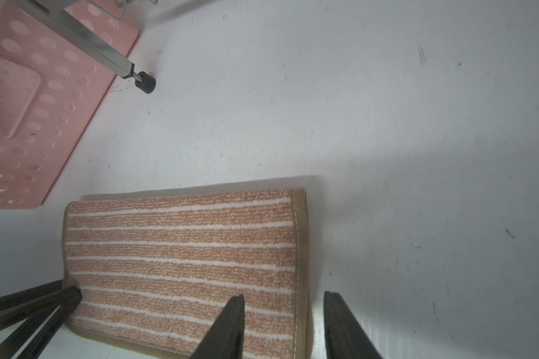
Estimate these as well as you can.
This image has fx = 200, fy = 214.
How much left-right adjustment before the fingers are lined up with the striped cloth at pixel (x=162, y=257)? Use a full sentence.

Relative to the jaws, the side-to-side position of the striped cloth at pixel (x=162, y=257) is 0.084 m to the left.

Find the gripper displacement, left-right and up-down in the camera view, that aligns it with the pink basket at pixel (x=38, y=86). Use a full sentence.

The planar move that aligns the end effector with the pink basket at pixel (x=38, y=86) is 0.204 m to the left and 0.081 m up.

How far forward until the jaws are level with the pink basket at pixel (x=38, y=86)? Use a full sentence.

The along-axis distance from the fingertips to the pink basket at pixel (x=38, y=86) works out to 0.134 m.

Moving forward 0.03 m along where it's aimed, does the hand stay short of the striped cloth at pixel (x=162, y=257)? (Y/N)

Y

